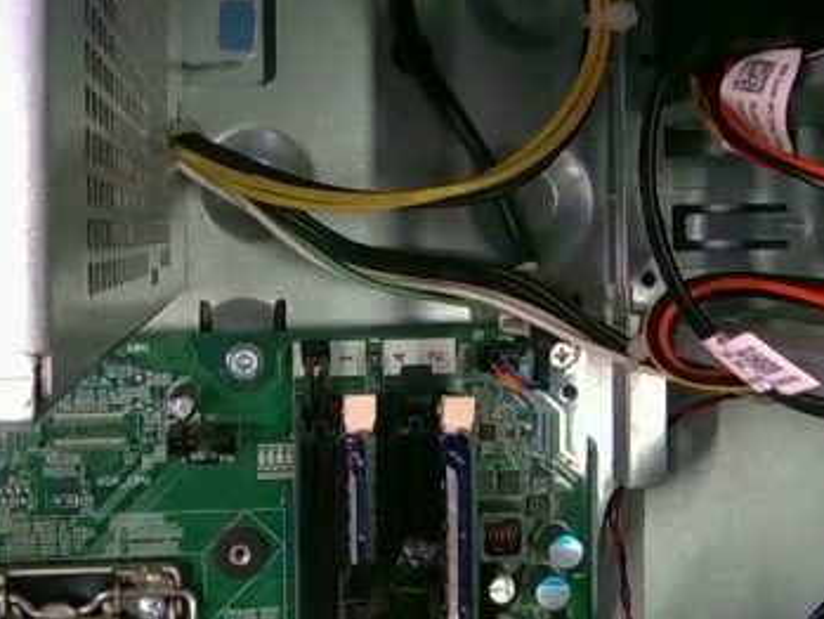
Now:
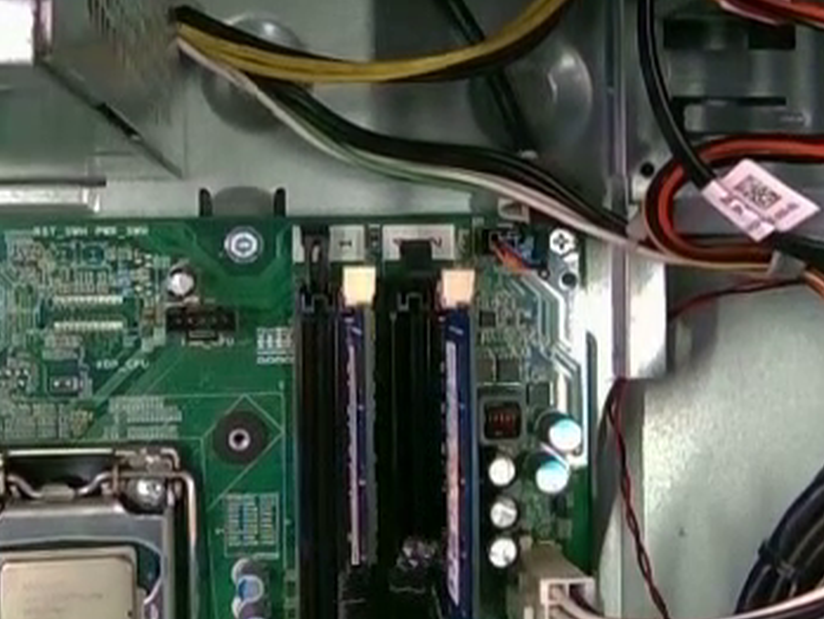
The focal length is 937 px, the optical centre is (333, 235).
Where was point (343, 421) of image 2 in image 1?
[344, 539]
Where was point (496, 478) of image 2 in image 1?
[497, 597]
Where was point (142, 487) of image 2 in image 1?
[144, 605]
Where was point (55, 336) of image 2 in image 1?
[56, 454]
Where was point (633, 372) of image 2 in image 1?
[634, 480]
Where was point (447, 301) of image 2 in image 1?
[448, 427]
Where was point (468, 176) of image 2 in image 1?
[469, 291]
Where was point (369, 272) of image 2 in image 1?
[370, 399]
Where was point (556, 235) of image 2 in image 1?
[556, 349]
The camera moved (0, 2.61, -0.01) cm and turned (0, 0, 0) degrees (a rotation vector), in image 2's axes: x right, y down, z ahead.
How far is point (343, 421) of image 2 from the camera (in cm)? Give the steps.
Same point in image 1: (344, 539)
Lens distortion: small
Without the rotation = (344, 539) rotated by (0, 0, 0) degrees = (344, 539)
Shift in y = 539 - 421 = 118 px
Pixels from centre = 539 - 235 = 304 px
Depth = (focal length * move down - pixels from centre * move ahead) / shift = (937 * 2.61 - 304 * (-0.01)) / 118 = (2445.57 - (-3.04)) / 118 = 2448.61 / 118 = 20.8 cm
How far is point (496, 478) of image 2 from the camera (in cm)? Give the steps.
Same point in image 1: (497, 597)
Lens distortion: small
Without the rotation = (497, 597) rotated by (0, 0, 0) degrees = (497, 597)
Shift in y = 597 - 478 = 119 px
Pixels from centre = 597 - 235 = 362 px
Depth = (focal length * move down - pixels from centre * move ahead) / shift = (937 * 2.61 - 362 * (-0.01)) / 119 = (2445.57 - (-3.62)) / 119 = 2449.19 / 119 = 20.6 cm
